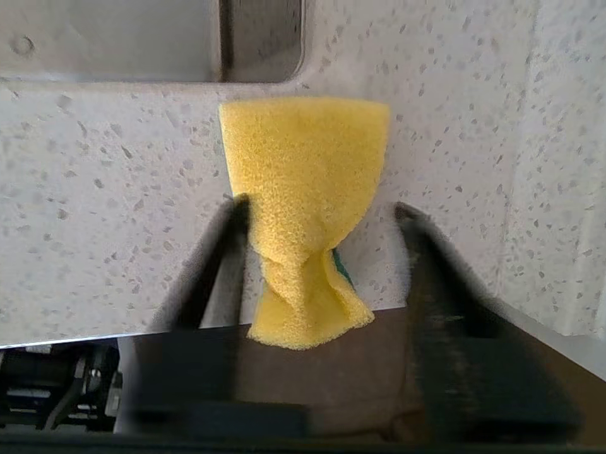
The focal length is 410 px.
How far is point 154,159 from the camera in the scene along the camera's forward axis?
0.495 ft

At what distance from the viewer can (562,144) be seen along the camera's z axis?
0.583ft

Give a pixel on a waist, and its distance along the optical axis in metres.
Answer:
(302,170), 0.138 metres

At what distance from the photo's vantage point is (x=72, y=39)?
330mm

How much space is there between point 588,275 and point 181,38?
0.339m

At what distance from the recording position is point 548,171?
0.181m

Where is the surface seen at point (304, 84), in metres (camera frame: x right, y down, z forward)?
(0.001, -0.055, 0.156)

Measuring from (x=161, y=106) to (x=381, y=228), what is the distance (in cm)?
10.2

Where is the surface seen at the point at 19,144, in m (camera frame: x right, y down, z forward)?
(-0.100, -0.029, 0.139)

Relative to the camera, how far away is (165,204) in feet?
0.507

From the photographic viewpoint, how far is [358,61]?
0.528 ft

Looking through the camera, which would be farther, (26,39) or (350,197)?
(26,39)

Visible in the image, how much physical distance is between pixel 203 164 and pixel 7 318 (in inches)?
3.71

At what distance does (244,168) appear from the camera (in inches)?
5.47

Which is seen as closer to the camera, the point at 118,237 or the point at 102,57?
the point at 118,237

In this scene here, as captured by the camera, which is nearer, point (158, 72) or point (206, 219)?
point (206, 219)

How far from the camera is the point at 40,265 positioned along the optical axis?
14.7 centimetres
